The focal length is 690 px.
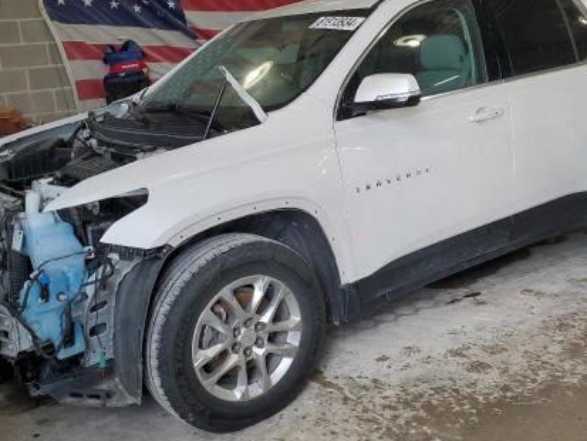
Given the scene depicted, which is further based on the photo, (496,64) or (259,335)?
(496,64)

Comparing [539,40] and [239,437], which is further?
[539,40]

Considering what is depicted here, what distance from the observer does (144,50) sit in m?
7.52

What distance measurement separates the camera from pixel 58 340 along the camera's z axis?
2605 millimetres

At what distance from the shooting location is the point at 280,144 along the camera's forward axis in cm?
280

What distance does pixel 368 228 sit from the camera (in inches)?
120

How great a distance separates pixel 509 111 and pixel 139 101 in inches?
77.7

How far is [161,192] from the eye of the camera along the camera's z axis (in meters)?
2.54

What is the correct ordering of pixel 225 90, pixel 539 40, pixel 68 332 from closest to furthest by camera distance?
pixel 68 332, pixel 225 90, pixel 539 40

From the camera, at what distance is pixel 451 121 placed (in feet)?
10.6

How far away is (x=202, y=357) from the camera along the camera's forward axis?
2676mm

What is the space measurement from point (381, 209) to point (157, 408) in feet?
4.36

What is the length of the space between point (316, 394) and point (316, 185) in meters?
0.94

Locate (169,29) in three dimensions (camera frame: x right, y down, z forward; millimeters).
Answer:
(-1354, -2100, 7639)

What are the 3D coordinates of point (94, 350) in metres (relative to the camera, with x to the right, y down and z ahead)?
(-0.75, 0.49, 2.68)

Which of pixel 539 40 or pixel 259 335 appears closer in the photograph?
pixel 259 335

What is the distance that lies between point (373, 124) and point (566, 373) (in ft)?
4.64

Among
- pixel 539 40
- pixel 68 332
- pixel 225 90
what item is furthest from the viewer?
pixel 539 40

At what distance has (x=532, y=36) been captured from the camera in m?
3.67

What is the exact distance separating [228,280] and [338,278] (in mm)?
579

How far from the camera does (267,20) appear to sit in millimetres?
3783

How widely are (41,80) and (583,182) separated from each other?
549 cm

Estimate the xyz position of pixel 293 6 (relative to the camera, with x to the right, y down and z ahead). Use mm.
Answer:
(1, -1201, 3870)
